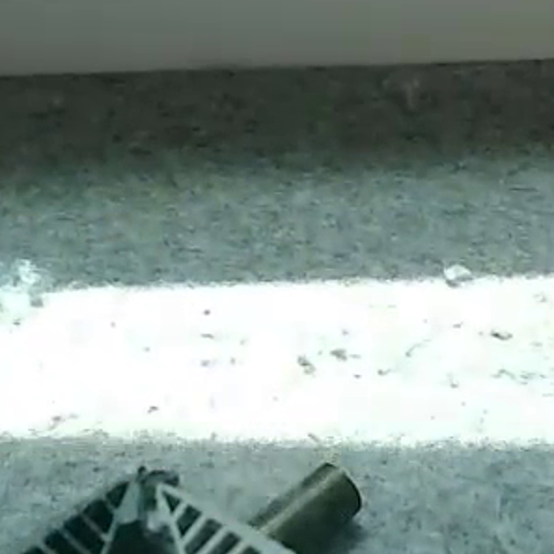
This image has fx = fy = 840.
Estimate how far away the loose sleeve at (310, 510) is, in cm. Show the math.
Actual size ≈ 2.0 cm
Endpoints: (290, 490), (336, 536)
Size in the image = √((336 − 290)² + (536 − 490)²) = 65 px
Distance from the camera = focal length × actual size ÷ size in the image = 840 × 2.0 ÷ 65 = 25.8 cm
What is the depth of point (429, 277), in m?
0.327
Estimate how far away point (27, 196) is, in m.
0.368
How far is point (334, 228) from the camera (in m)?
0.349
